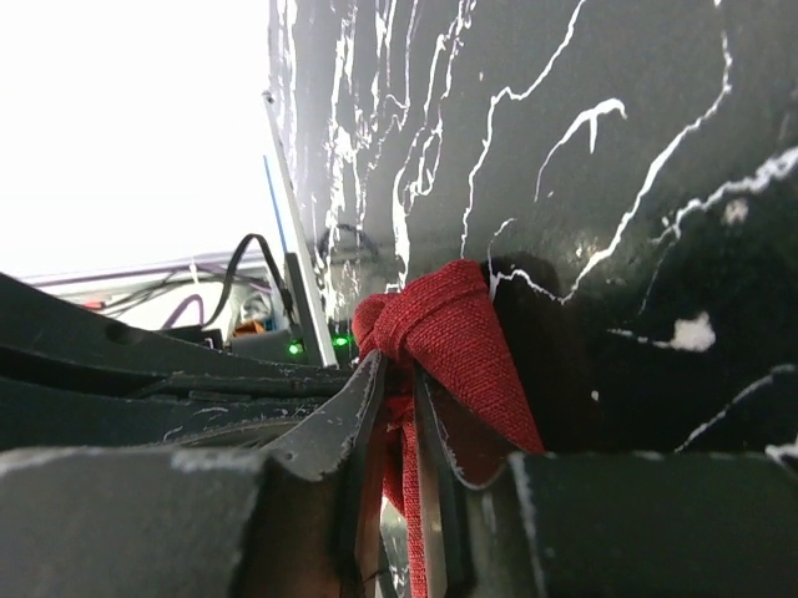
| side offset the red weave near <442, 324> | Right by 0.011 m. |
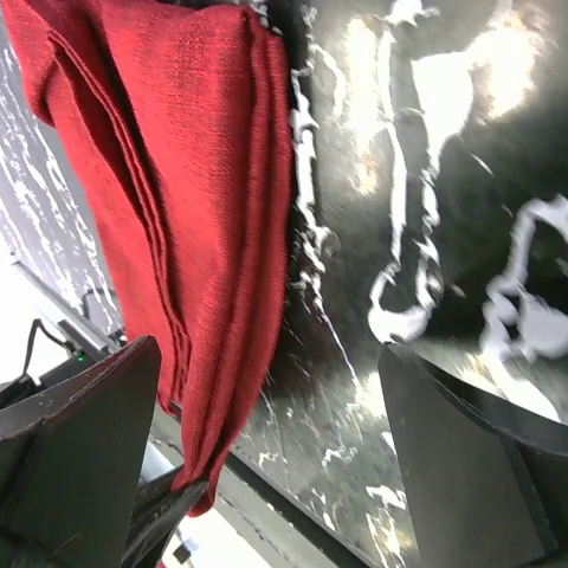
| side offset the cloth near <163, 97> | Left by 0.032 m. |
